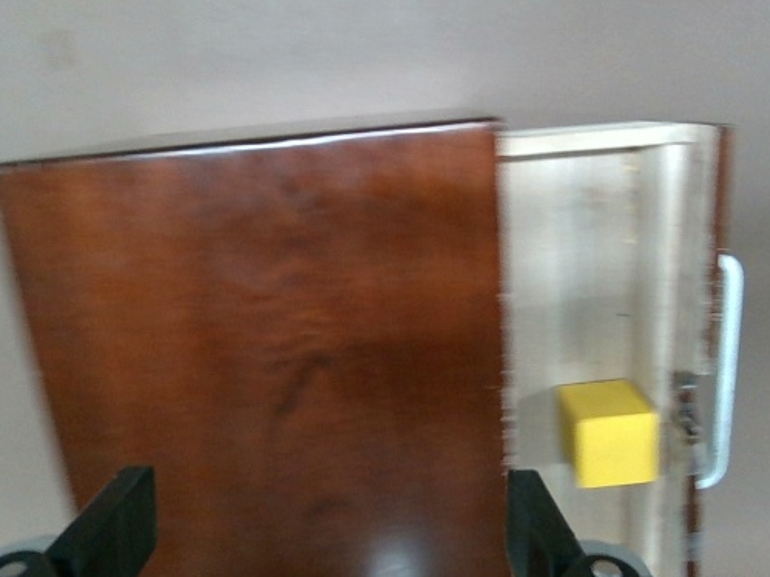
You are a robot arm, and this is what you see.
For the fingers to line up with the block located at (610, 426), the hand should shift 157mm to the right.
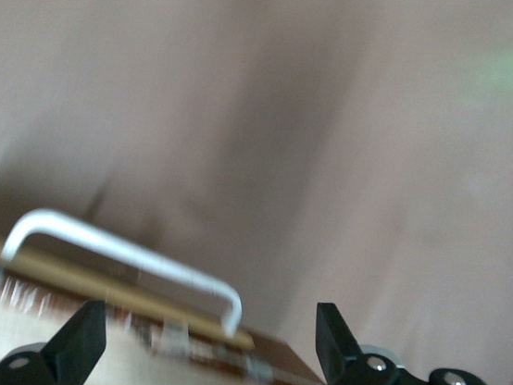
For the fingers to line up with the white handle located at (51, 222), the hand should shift 114mm to the left.
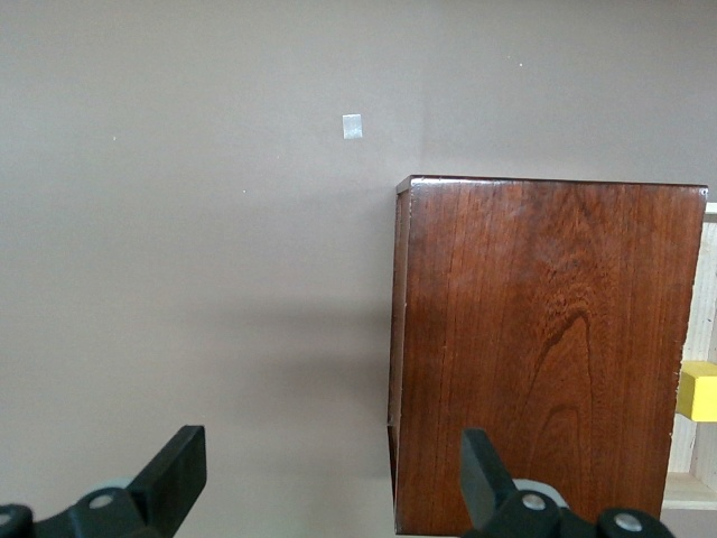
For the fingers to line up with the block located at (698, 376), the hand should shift 353mm to the right.
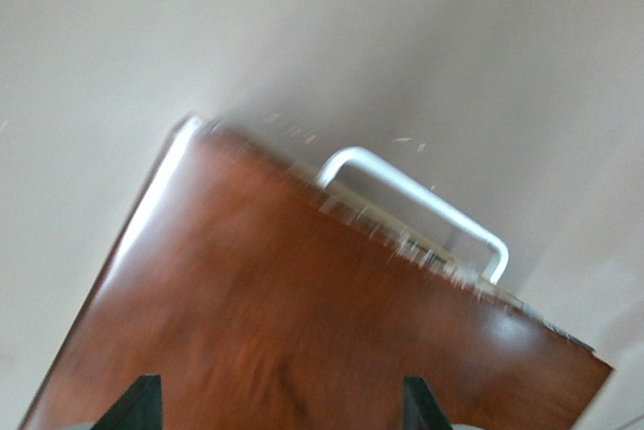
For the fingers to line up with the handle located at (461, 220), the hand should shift 188mm to the right.
